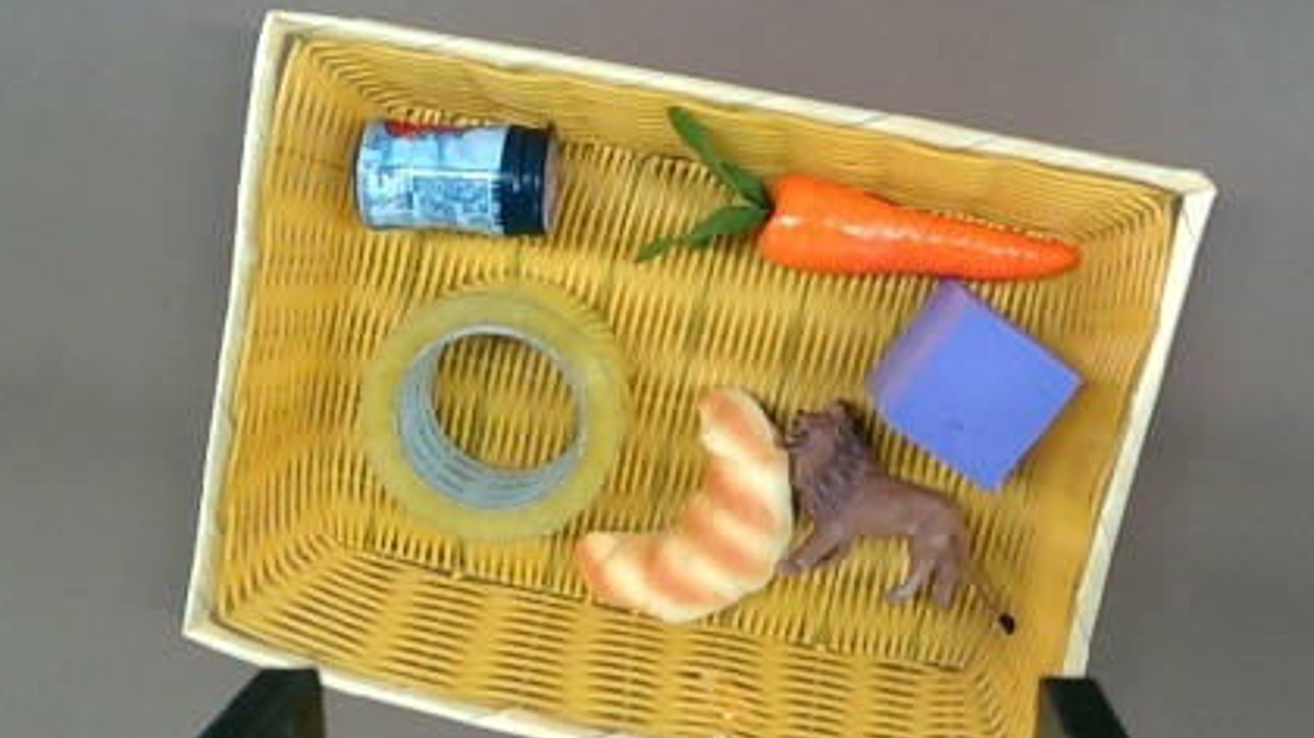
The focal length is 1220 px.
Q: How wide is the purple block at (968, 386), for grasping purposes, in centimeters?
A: approx. 7.1 cm
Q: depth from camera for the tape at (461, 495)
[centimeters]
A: approx. 52.6 cm
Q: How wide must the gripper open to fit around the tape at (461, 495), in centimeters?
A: approx. 11.2 cm
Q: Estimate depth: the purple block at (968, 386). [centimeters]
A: approx. 49.6 cm
